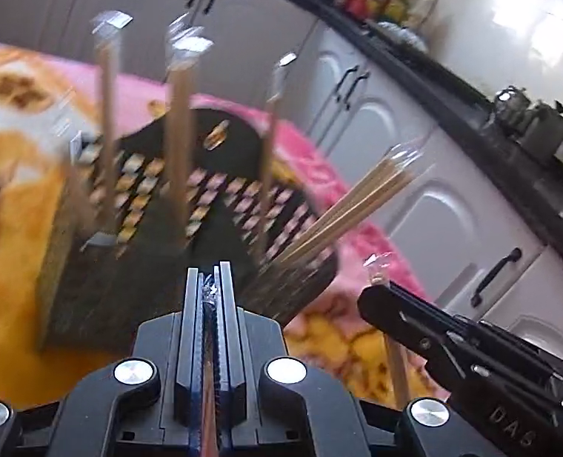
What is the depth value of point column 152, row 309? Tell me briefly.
That's 26.7 cm.
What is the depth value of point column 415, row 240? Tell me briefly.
That's 91.1 cm.
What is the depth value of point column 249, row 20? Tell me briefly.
That's 147.1 cm.
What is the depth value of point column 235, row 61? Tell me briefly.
That's 156.0 cm.
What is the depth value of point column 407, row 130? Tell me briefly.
That's 101.2 cm.
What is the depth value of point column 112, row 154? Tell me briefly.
That's 24.8 cm.
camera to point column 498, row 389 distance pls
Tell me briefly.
13.6 cm or so.
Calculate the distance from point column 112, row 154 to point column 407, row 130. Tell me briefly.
Approximately 87.6 cm.
